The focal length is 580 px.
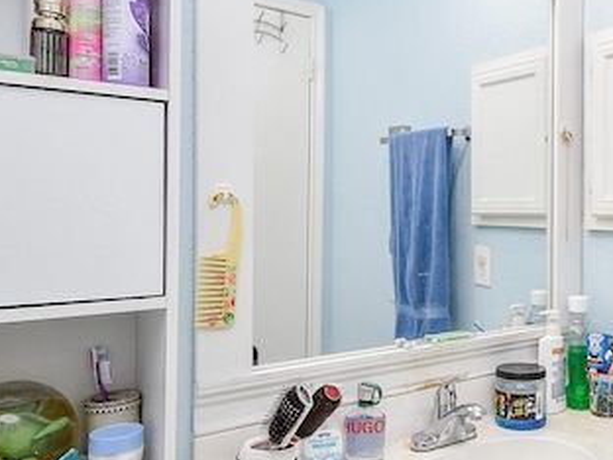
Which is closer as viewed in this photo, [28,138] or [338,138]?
[28,138]

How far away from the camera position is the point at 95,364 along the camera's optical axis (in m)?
0.93

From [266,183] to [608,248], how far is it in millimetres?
851

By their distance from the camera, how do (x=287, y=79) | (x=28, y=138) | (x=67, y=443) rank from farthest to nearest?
(x=287, y=79), (x=67, y=443), (x=28, y=138)

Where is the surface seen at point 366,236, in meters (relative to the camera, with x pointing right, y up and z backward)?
(0.13, -0.01, -1.22)

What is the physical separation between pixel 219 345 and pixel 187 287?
108 mm

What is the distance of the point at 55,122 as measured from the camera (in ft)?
2.44

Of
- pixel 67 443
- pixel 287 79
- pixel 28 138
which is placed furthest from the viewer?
pixel 287 79

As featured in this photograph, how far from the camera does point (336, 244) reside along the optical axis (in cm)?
117

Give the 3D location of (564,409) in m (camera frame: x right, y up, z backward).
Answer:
(0.60, -0.42, -1.28)

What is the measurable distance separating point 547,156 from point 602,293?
37 cm

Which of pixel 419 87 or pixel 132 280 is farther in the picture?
pixel 419 87

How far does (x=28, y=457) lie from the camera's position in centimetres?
85

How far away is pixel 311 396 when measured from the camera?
37.7 inches

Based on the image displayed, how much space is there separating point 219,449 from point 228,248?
0.33 meters

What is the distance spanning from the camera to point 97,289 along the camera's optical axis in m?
0.77

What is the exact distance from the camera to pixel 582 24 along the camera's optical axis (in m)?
1.37

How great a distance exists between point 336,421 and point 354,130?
1.89ft

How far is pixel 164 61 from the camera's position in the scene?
2.66 feet

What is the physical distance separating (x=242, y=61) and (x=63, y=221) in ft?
1.37

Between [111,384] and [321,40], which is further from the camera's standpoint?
[321,40]

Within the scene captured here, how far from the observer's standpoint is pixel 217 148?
1001mm

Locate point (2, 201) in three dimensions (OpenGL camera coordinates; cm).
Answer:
(-33, 3, -73)
